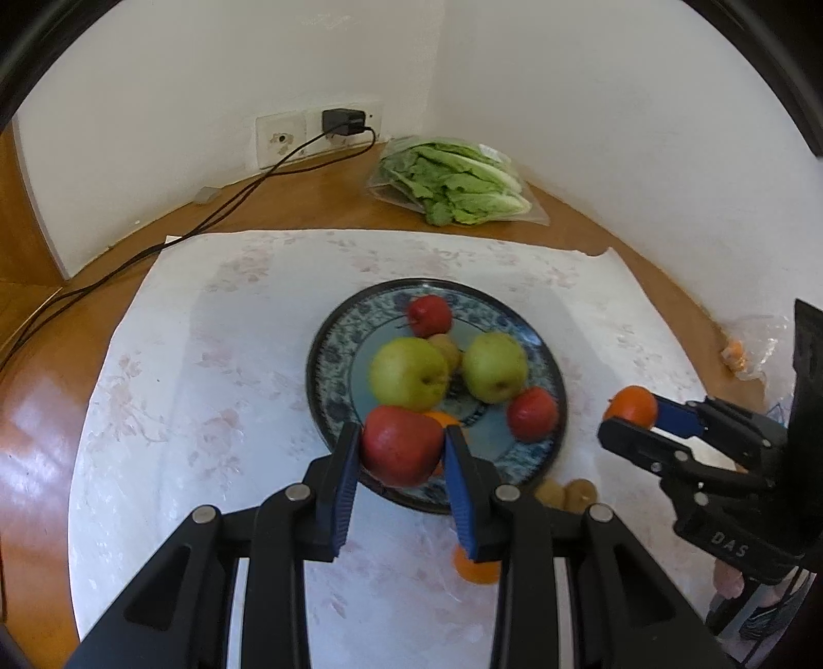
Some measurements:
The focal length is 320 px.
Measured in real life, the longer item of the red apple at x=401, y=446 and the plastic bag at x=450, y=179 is the plastic bag.
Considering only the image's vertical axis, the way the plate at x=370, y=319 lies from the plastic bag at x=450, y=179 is down.
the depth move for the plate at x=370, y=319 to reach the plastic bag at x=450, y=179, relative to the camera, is farther
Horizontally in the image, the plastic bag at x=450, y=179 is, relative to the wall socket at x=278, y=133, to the right.
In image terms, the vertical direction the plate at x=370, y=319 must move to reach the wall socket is up.
